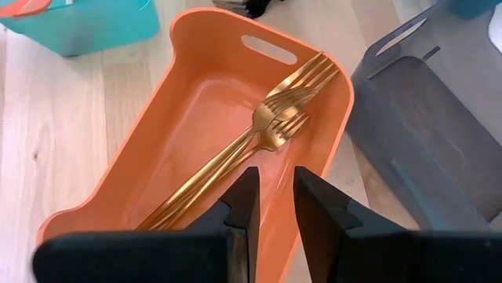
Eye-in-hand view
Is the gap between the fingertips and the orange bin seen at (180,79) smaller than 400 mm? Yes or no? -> Yes.
